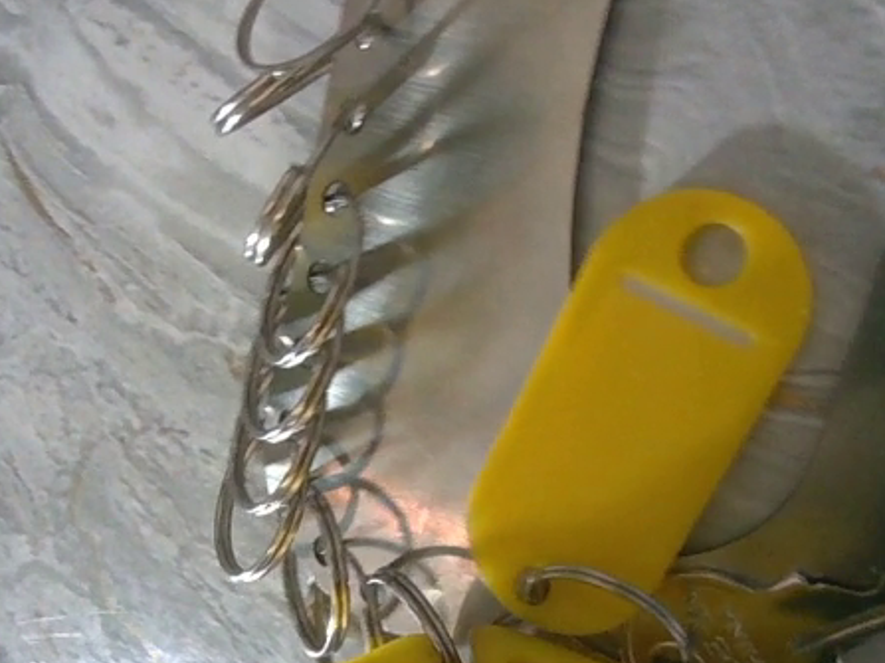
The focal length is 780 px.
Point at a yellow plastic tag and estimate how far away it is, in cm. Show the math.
Location: (648, 398)
Opposite edges: (521, 613), (749, 203)
Size in pixels = √((749 − 521)² + (613 − 203)²) = 469 px
Physical size ≈ 4.9 cm
Distance = focal length × physical size / size in pixels = 780 × 4.9 / 469 = 8.1 cm
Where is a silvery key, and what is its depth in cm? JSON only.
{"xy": [777, 624], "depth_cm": 7.6}
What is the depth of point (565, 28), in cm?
8.2
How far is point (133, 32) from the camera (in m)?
0.117
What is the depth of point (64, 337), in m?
0.135
